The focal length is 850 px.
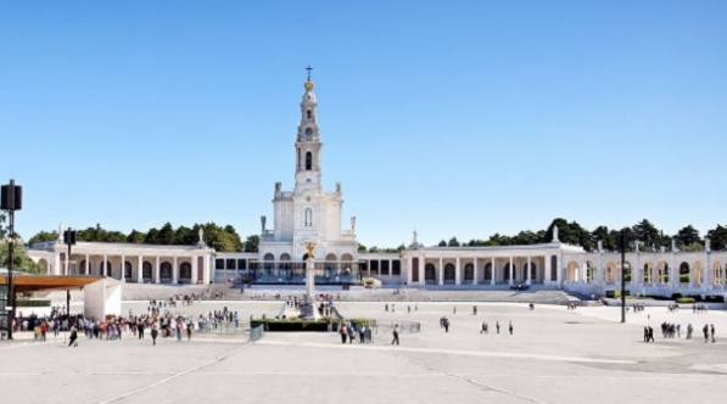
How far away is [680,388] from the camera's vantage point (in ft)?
79.5

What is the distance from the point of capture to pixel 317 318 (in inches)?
2197

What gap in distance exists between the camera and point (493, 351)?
38.7 m

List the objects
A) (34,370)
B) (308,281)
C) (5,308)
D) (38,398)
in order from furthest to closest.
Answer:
1. (308,281)
2. (5,308)
3. (34,370)
4. (38,398)

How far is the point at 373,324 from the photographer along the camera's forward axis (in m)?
50.8

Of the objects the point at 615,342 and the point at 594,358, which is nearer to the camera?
the point at 594,358

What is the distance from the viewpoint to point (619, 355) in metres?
36.5

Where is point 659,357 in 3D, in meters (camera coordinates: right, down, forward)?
(12.34, 6.50, 35.78)

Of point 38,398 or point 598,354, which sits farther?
point 598,354

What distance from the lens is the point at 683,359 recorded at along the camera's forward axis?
34561 millimetres

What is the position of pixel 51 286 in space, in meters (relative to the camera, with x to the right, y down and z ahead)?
(-19.25, 5.23, 51.22)

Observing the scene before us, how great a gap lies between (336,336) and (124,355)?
16.8 m

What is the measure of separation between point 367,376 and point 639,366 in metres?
11.2

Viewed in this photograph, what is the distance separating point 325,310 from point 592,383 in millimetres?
42851

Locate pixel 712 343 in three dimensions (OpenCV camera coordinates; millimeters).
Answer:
(17791, 7255, 43815)

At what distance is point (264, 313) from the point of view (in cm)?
7327

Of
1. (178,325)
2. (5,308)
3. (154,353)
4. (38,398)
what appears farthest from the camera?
(5,308)

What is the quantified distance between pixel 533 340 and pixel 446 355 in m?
12.3

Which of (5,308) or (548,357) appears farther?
(5,308)

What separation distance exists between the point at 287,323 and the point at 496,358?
61.5 ft

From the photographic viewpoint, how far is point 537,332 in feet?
174

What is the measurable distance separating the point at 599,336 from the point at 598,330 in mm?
6169

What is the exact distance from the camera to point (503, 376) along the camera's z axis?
27.3 m
